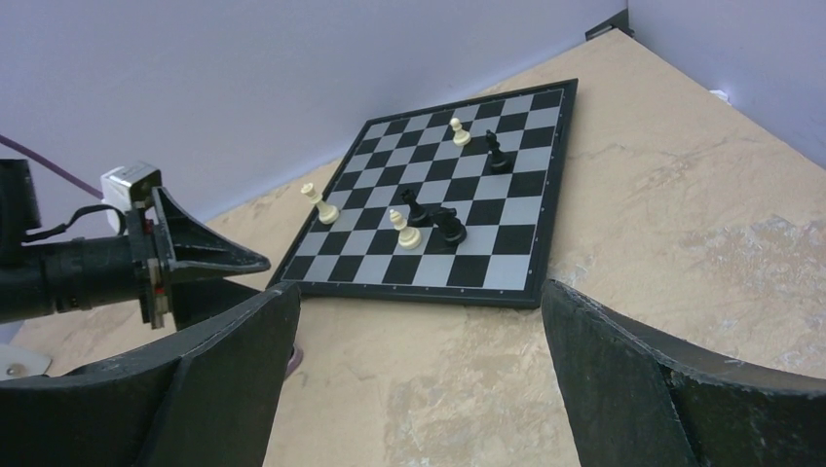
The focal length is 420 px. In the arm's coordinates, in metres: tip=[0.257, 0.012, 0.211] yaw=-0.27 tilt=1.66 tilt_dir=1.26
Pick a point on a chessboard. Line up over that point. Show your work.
Chessboard: pixel (345, 260)
Going straight down, the gripper lands: below the picture
Error right in the picture ≈ -0.158 m
Error up in the picture ≈ 0.240 m
Picture right, in the arm's axes = (cos(yaw), sin(yaw)) = (cos(-0.27), sin(-0.27)) = (0.964, -0.267)
Picture up, in the arm's axes = (-sin(yaw), cos(yaw)) = (0.267, 0.964)
Move = error right × picture right + error up × picture up = -0.158 × (0.964, -0.267) + 0.240 × (0.267, 0.964) = (-0.088, 0.274) m
New position = tip + move = (0.257, 0.012) + (-0.088, 0.274) = (0.169, 0.286) m
Distance to move = √((-0.088)² + 0.274²) = 0.288 m
Lined up before the move (within 0.02 m)? 0.288 ≥ 0.02, so no
